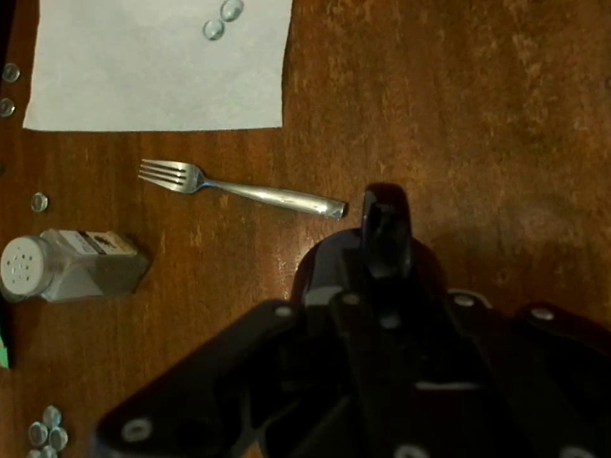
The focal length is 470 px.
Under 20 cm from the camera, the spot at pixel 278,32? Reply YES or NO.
NO

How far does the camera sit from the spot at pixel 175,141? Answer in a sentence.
From the lens, the spot at pixel 175,141 is about 40.5 cm away.

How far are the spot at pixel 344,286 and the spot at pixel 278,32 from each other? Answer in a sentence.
The spot at pixel 278,32 lies at a distance from the spot at pixel 344,286 of about 29.3 cm.

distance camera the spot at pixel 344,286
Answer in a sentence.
Seen from the camera, the spot at pixel 344,286 lies at a depth of 13.9 cm.

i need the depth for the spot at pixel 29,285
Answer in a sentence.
From the lens, the spot at pixel 29,285 is about 31.3 cm away.

